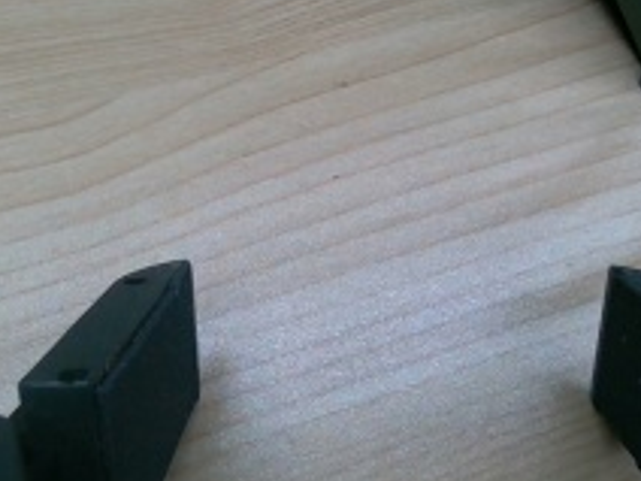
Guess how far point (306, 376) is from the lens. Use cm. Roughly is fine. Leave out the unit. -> 11
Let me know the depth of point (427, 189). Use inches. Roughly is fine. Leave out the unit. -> 5
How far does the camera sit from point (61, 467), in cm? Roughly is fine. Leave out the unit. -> 6
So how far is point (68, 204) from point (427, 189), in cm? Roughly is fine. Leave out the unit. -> 7
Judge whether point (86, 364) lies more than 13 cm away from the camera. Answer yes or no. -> no
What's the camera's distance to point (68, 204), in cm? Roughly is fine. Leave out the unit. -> 13
